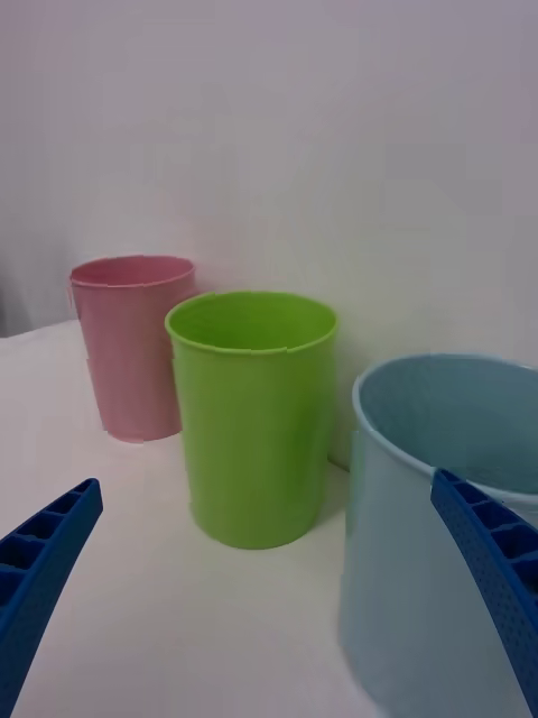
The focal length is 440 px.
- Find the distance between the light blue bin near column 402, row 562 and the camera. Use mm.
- 246 mm
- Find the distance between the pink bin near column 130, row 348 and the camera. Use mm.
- 547 mm
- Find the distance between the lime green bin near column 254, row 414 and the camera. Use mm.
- 367 mm
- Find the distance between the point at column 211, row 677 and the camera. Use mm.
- 332 mm
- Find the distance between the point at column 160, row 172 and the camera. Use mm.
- 627 mm
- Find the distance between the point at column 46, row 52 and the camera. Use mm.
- 757 mm
